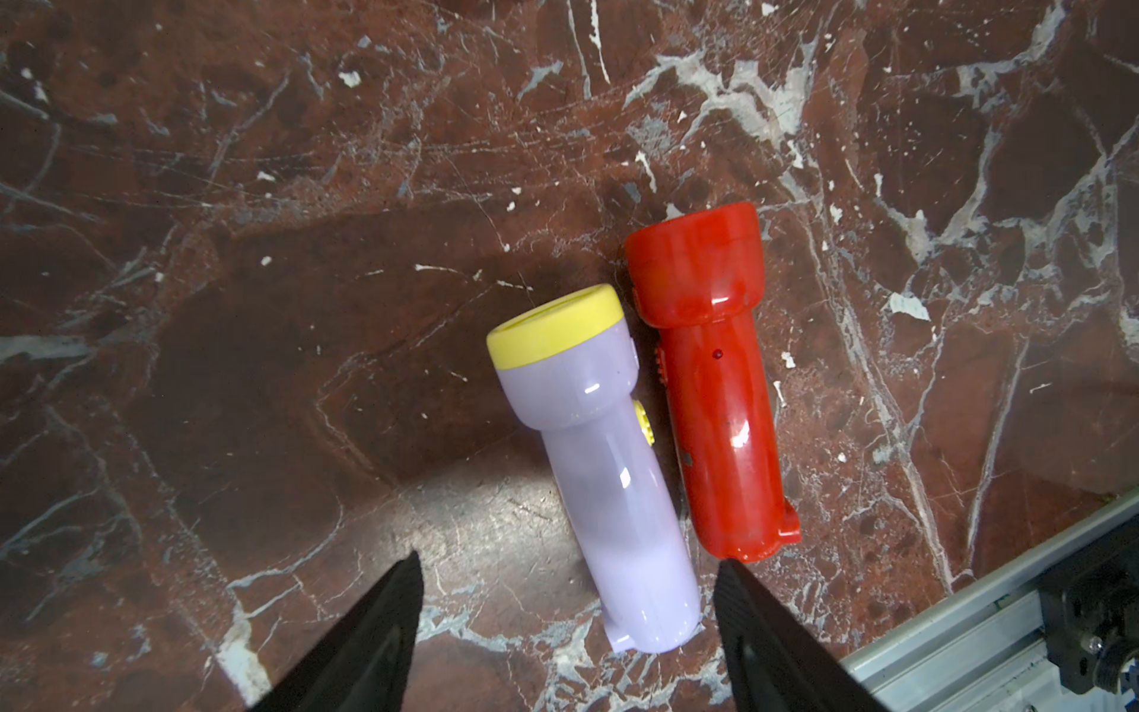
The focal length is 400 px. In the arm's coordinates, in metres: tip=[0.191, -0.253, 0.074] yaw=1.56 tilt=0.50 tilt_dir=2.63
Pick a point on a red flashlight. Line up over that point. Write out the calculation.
Red flashlight: at (697, 256)
Spot straight below the gripper: (524, 484)
Offset right in the picture ≈ 0.048 m
Offset up in the picture ≈ 0.078 m
Picture right, in the arm's axes = (cos(yaw), sin(yaw)) = (cos(1.56), sin(1.56)) = (0.011, 1.000)
Picture up, in the arm's axes = (-sin(yaw), cos(yaw)) = (-1.000, 0.011)
Move = offset right × picture right + offset up × picture up = 0.048 × (0.011, 1.000) + 0.078 × (-1.000, 0.011) = (-0.077, 0.049) m
Target = tip + move = (0.191, -0.253) + (-0.077, 0.049) = (0.114, -0.204) m
Length of the move = √((-0.077)² + 0.049²) = 0.091 m
Lined up before moving (within 0.02 m)? 0.091 ≥ 0.02, so no
